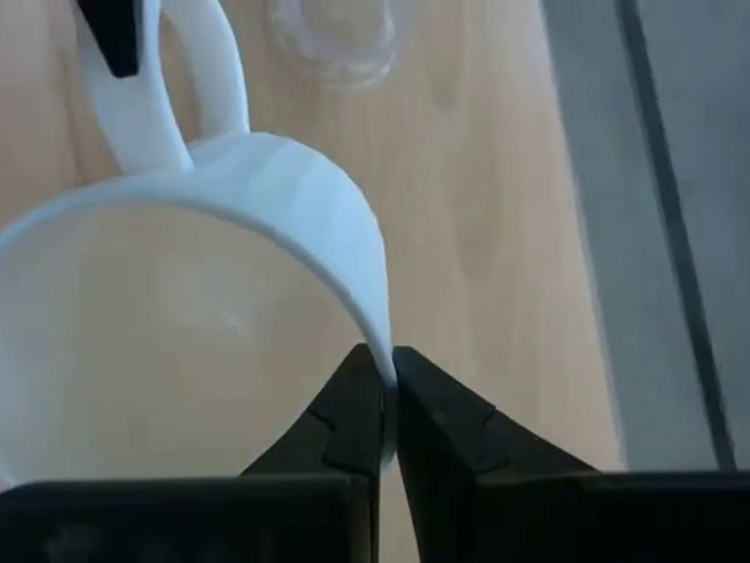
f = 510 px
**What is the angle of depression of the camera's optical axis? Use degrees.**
Approximately 71 deg

